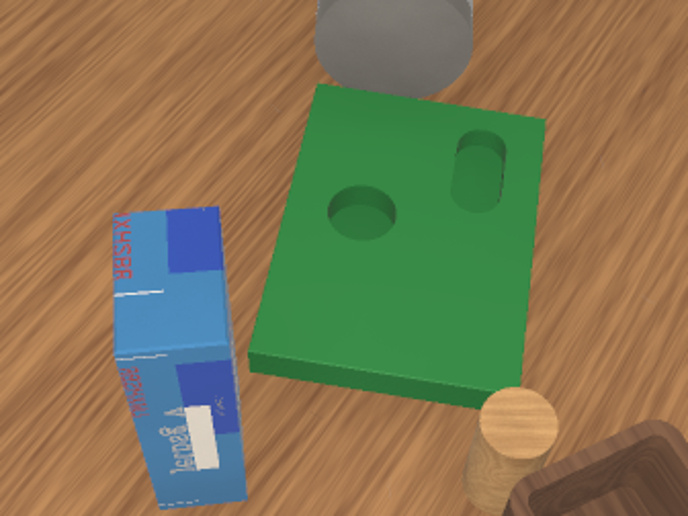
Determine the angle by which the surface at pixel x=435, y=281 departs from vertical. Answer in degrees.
90
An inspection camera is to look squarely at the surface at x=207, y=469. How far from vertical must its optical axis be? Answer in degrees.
90
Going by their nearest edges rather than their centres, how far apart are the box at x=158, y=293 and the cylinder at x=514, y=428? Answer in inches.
3.0
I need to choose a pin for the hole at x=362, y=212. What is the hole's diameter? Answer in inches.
1.1
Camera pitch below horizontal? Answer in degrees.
56
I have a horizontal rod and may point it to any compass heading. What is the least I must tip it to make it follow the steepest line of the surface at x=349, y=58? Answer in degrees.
90
